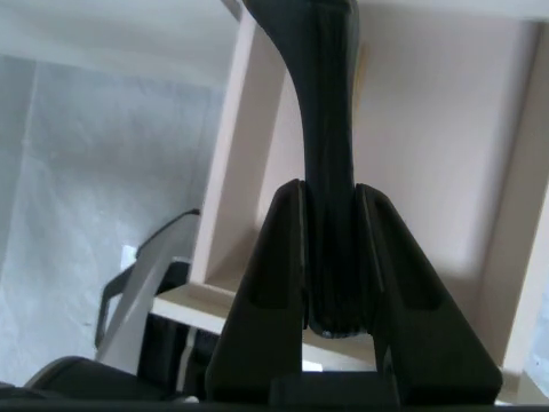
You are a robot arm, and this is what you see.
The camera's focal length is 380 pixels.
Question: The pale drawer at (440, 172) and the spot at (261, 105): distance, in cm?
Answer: Approximately 25.3 centimeters.

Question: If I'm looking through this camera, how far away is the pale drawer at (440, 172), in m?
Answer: Approximately 0.487 meters.

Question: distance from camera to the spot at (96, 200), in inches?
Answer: Approximately 44.8 inches.

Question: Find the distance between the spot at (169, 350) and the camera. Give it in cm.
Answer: Approximately 76.8 centimeters.

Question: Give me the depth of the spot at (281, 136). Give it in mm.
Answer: Approximately 544 millimeters.

